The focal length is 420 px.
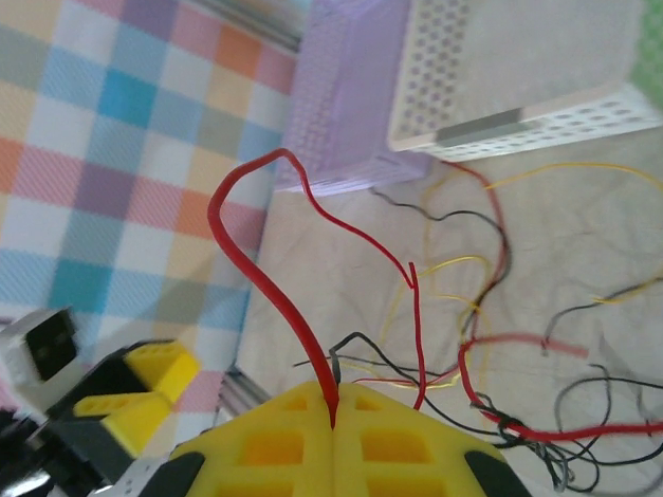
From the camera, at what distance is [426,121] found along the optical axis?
0.419 meters

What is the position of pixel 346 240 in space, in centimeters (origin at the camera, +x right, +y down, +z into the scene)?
(2.0, -1.1, 57.9)

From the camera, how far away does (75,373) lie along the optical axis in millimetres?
312

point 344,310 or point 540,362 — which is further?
point 344,310

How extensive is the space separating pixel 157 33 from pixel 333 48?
0.356 metres

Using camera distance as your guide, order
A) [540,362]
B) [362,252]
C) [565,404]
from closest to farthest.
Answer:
[565,404] < [540,362] < [362,252]

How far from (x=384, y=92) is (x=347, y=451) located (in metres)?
0.568

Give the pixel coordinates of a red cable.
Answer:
(270, 290)

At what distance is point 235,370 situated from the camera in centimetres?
84.2

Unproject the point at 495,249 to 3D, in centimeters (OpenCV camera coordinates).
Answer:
(14.6, 0.1, 37.2)

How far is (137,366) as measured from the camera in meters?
0.330

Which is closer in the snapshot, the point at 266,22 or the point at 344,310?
the point at 344,310

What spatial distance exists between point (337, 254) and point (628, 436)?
390 mm

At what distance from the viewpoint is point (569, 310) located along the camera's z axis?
1.007 ft

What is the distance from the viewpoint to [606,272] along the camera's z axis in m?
0.291

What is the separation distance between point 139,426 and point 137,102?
2.181 feet

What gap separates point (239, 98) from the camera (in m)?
0.861

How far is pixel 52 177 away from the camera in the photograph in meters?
0.692
